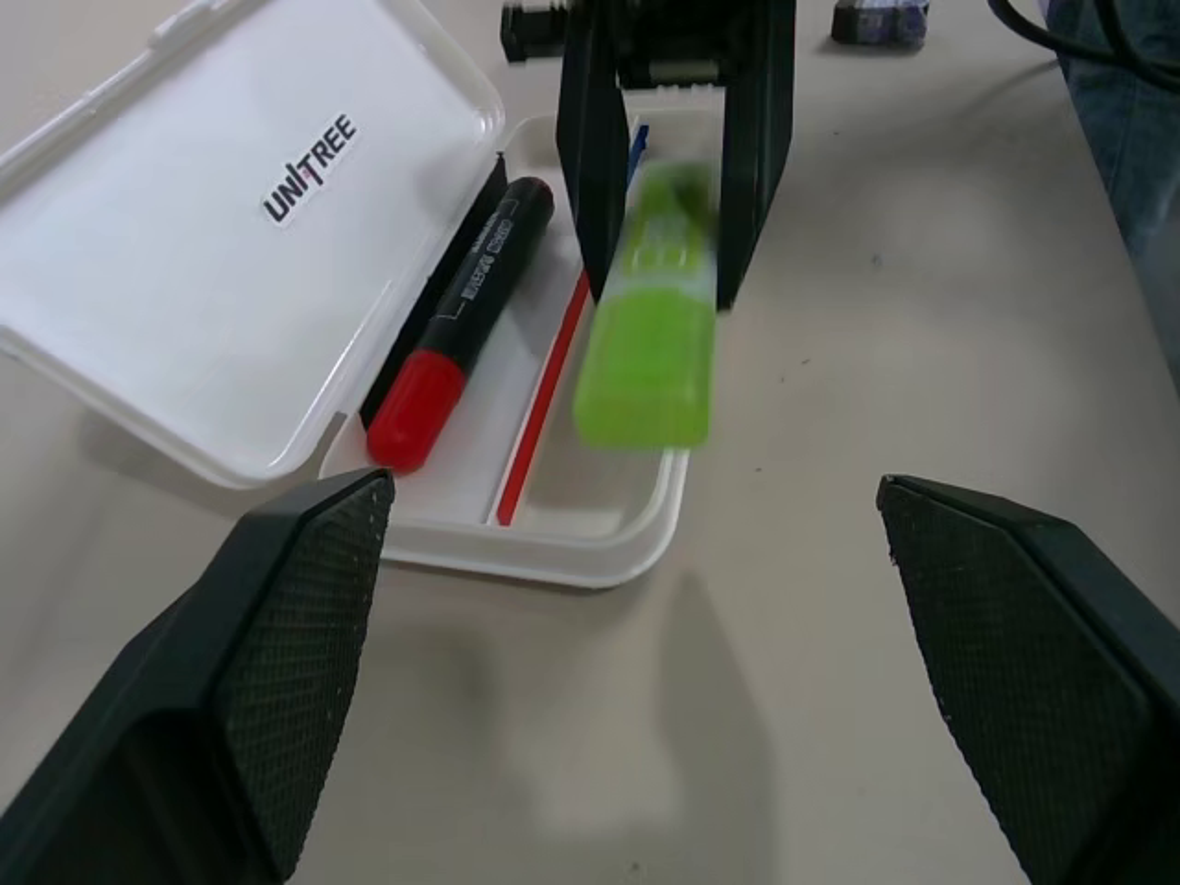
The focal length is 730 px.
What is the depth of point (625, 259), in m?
0.166
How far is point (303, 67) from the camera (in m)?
0.218
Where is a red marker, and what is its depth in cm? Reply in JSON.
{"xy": [463, 323], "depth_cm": 20.4}
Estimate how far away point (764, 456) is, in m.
0.187
